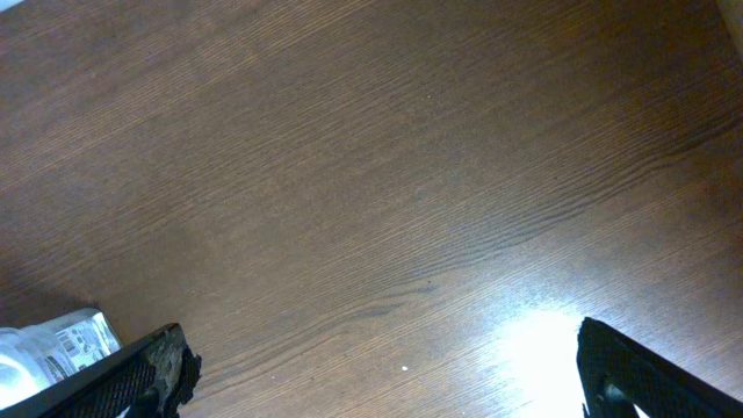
To face the container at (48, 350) head-on, the hand should translate 0.253 m left and 0.153 m down.
The remaining forward travel before the fingers are even with the container is 0.147 m.
